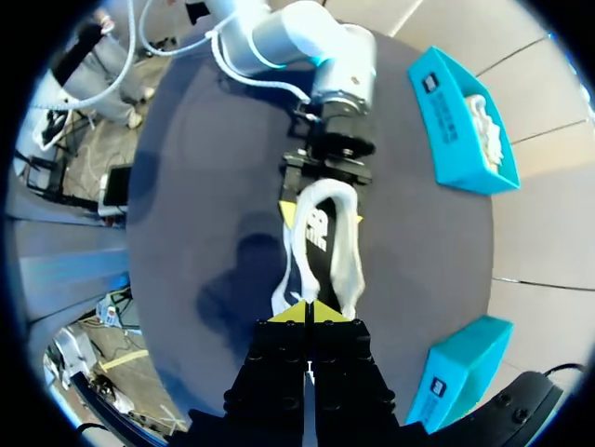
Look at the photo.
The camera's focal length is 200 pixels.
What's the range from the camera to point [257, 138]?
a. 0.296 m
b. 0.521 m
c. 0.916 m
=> a.
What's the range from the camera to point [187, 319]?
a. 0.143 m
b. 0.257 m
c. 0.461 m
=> b.
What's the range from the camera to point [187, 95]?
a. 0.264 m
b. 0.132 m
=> a.
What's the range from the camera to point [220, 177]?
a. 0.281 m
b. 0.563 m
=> a.
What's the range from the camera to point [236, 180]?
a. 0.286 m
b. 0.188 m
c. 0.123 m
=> a.
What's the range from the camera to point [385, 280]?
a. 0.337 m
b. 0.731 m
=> a.
